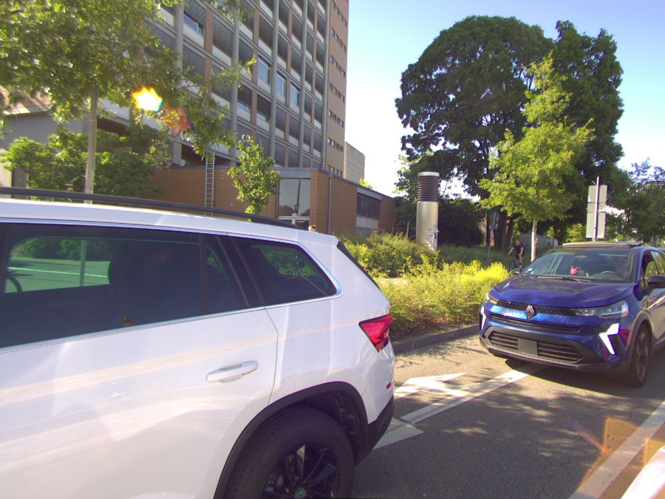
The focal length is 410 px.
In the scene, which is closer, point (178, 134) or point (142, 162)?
point (178, 134)

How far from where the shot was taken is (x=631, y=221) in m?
18.8

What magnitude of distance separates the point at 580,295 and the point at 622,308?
0.42m

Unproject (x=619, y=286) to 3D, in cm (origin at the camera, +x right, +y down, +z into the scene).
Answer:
(328, 41, 465)

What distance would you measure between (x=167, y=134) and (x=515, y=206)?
963 cm

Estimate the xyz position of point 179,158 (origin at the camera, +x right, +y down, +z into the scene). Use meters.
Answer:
(-10.78, -6.19, 29.41)

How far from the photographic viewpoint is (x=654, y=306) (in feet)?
14.8

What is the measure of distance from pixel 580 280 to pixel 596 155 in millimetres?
28811

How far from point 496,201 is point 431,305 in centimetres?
578

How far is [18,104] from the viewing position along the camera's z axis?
13.4 ft

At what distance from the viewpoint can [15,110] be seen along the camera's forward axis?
416 centimetres

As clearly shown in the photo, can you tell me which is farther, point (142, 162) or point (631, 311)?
point (142, 162)

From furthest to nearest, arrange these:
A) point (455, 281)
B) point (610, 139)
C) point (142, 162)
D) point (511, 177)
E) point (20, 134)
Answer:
point (610, 139)
point (20, 134)
point (142, 162)
point (511, 177)
point (455, 281)

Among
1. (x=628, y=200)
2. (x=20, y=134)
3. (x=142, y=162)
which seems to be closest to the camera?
(x=628, y=200)

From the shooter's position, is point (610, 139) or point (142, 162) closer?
point (142, 162)

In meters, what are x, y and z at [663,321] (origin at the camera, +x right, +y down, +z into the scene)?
(4.15, 0.86, 5.07)

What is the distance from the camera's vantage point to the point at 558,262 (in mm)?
6621

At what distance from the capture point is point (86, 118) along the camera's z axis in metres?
4.37

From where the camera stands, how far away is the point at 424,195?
1798 cm

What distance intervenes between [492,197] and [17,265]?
12.1 m

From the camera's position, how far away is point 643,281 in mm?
4865

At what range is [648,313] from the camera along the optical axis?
14.8 ft

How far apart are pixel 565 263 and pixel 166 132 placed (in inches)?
244
